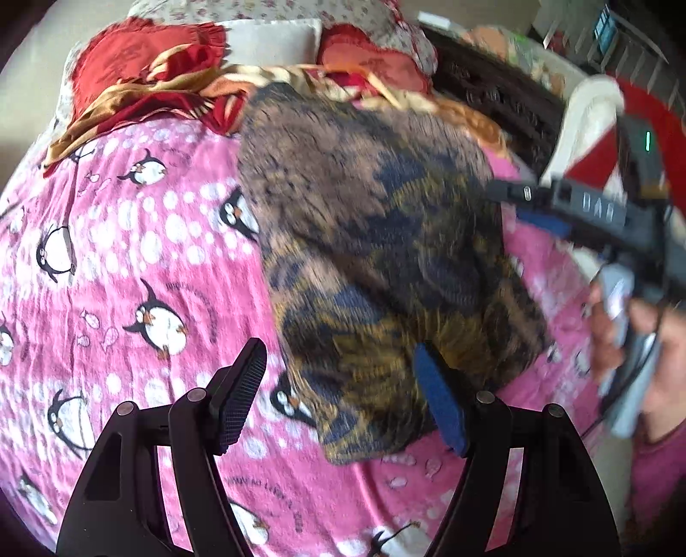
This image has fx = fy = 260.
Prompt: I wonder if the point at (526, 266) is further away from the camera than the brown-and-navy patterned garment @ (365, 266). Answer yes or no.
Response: Yes.

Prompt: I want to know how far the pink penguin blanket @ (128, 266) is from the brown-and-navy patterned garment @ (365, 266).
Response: distance from the pink penguin blanket @ (128, 266) to the brown-and-navy patterned garment @ (365, 266) is roughly 0.168 m

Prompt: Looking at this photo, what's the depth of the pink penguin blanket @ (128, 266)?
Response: From the lens, the pink penguin blanket @ (128, 266) is about 0.148 m away.

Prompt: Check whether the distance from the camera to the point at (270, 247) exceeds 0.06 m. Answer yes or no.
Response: Yes.

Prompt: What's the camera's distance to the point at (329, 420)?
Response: The distance from the camera to the point at (329, 420) is 0.120 m.

